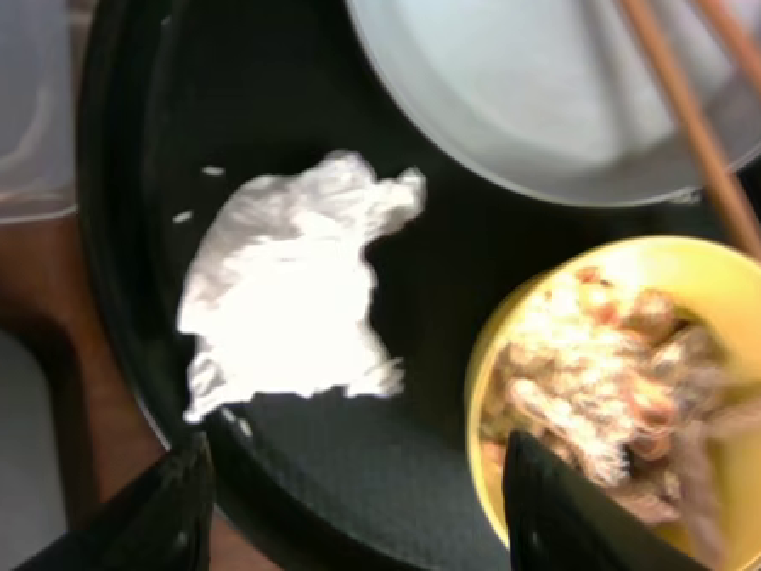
> so is the white napkin @ (281, 281) left of the tool tip or what
A: Yes
B: No
A: Yes
> Relative to the gripper's current aim, how far over and up or down is the shallow black tray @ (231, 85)?
A: left: 2 inches, then down: 2 inches
B: right: 2 inches, then down: 2 inches
C: right: 2 inches, then up: 2 inches
D: left: 2 inches, then up: 2 inches
D: left: 2 inches, then up: 2 inches
> What forward distance along the tool axis separates the fingertips from the shallow black tray?
A: 5 inches
B: 11 inches
A: 5 inches
> gripper pushed 1 inch where it points... still short of the white napkin @ (281, 281)?
A: Yes
B: No
A: Yes
